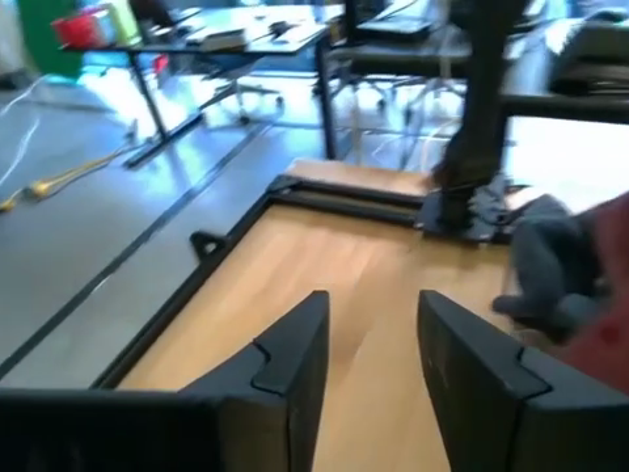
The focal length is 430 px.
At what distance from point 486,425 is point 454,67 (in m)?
1.07

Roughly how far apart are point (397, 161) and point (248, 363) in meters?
2.90

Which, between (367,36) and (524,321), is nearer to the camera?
(524,321)

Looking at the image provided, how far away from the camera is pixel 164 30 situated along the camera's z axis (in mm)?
2619

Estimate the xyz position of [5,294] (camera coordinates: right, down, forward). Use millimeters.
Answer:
(-1646, 312, 2299)

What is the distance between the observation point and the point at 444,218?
2.322 ft

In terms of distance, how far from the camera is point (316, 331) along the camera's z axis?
0.08 metres

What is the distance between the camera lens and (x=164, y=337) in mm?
637

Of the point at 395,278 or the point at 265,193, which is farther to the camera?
the point at 265,193

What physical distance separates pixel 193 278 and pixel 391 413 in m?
0.39

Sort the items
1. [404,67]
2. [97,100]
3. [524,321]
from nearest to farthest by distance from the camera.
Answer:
1. [524,321]
2. [404,67]
3. [97,100]

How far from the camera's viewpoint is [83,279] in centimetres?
230.9

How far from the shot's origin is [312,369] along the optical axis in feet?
0.28

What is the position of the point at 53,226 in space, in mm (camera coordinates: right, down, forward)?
(-1687, -63, 2783)

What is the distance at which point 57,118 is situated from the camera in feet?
14.10

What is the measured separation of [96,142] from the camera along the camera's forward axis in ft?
12.19

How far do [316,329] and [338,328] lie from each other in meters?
0.54

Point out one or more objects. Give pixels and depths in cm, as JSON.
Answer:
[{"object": "grey hat", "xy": [554, 268], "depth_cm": 42.5}]
